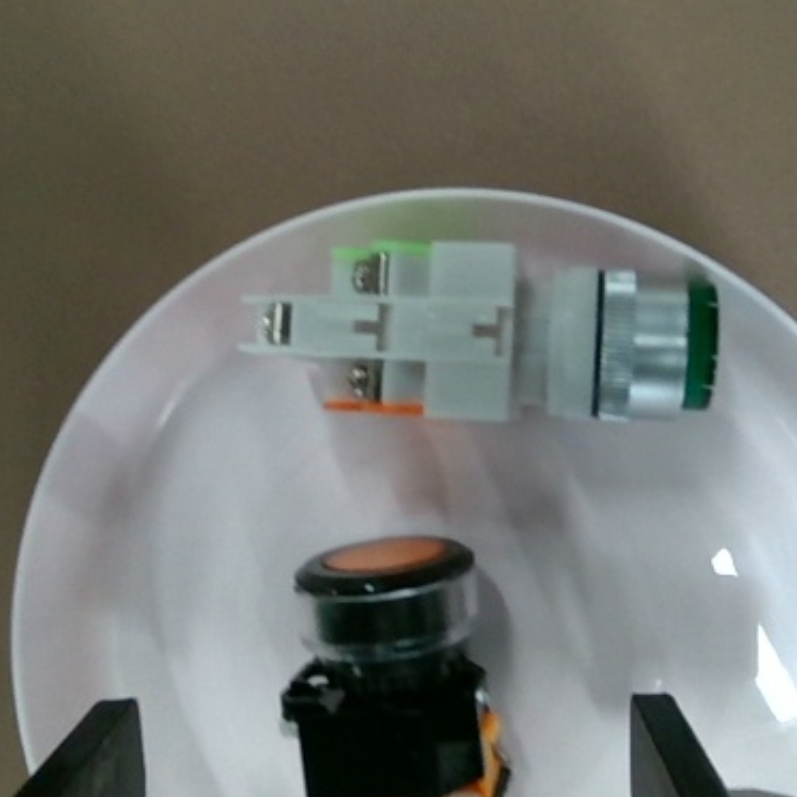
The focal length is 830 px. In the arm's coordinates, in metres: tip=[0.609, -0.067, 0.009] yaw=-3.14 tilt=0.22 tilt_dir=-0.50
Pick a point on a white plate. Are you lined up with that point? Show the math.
White plate: pixel (778, 599)
Spot straight below the gripper: (386, 710)
Error right in the picture: about 0.076 m
Error up in the picture: about 0.022 m
Picture right, in the arm's axes = (cos(yaw), sin(yaw)) = (cos(-3.14), sin(-3.14)) = (-1.000, -0.002)
Picture up, in the arm's axes = (-sin(yaw), cos(yaw)) = (0.002, -1.000)
Move = error right * picture right + error up * picture up = 0.076 * (-1.000, -0.002) + 0.022 * (0.002, -1.000) = (-0.076, -0.022) m
Goal = tip + move = (0.609, -0.067) + (-0.076, -0.022) = (0.533, -0.089) m
Distance to move = sqrt((-0.076)^2 + (-0.022)^2) = 0.079 m
Lined up (within 0.02 m)? 0.079 >= 0.02, so no
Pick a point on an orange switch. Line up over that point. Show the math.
Orange switch: pixel (387, 706)
Spot straight below the gripper: (386, 710)
Error right in the picture: about 0.004 m
Error up in the picture: about 0.007 m
Picture right, in the arm's axes = (cos(yaw), sin(yaw)) = (cos(-3.14), sin(-3.14)) = (-1.000, -0.002)
Picture up, in the arm's axes = (-sin(yaw), cos(yaw)) = (0.002, -1.000)
Move = error right * picture right + error up * picture up = 0.004 * (-1.000, -0.002) + 0.007 * (0.002, -1.000) = (-0.004, -0.007) m
Goal = tip + move = (0.609, -0.067) + (-0.004, -0.007) = (0.605, -0.074) m
Distance to move = sqrt((-0.004)^2 + (-0.007)^2) = 0.008 m
Already lined up (within 0.02 m)? 0.008 < 0.02, so yes
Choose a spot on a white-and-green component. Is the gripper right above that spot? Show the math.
White-and-green component: pixel (479, 332)
Spot straight below the gripper: (386, 710)
Error right in the picture: about 0.022 m
Error up in the picture: about 0.073 m
Picture right, in the arm's axes = (cos(yaw), sin(yaw)) = (cos(-3.14), sin(-3.14)) = (-1.000, -0.002)
Picture up, in the arm's axes = (-sin(yaw), cos(yaw)) = (0.002, -1.000)
Move = error right * picture right + error up * picture up = 0.022 * (-1.000, -0.002) + 0.073 * (0.002, -1.000) = (-0.022, -0.073) m
Goal = tip + move = (0.609, -0.067) + (-0.022, -0.073) = (0.587, -0.140) m
Distance to move = sqrt((-0.022)^2 + (-0.073)^2) = 0.076 m
Lined up (within 0.02 m)? 0.076 >= 0.02, so no
